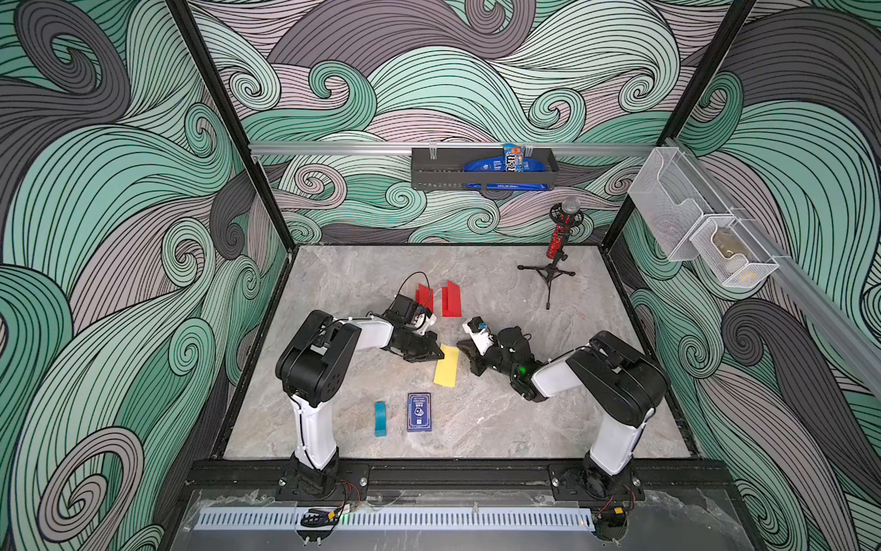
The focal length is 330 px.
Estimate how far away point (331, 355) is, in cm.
52.2
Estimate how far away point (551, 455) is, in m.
0.792
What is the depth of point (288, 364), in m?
0.522
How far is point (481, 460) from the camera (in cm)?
79.0
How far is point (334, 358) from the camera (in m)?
0.519
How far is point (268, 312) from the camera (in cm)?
110.6
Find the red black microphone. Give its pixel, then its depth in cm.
(567, 214), 97.5 cm
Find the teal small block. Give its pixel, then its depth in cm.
(380, 407), 85.0 cm
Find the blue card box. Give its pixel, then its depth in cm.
(419, 405), 84.6 cm
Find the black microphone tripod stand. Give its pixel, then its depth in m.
(549, 272), 1.077 m
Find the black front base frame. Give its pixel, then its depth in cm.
(245, 477), 76.7 cm
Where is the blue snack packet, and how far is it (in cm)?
(513, 159), 91.7 cm
